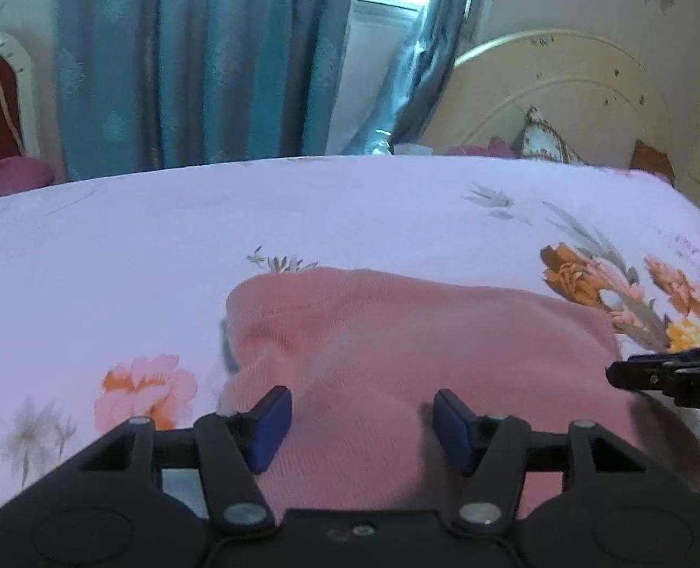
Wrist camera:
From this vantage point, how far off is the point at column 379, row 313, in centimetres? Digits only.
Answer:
20.7
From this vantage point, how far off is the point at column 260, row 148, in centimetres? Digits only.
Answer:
114.9
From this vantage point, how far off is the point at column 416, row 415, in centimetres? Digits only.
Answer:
15.8
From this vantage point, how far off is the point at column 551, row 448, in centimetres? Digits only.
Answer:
8.6
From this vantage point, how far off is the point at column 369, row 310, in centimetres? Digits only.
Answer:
20.8
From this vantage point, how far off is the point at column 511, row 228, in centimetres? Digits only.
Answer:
35.5
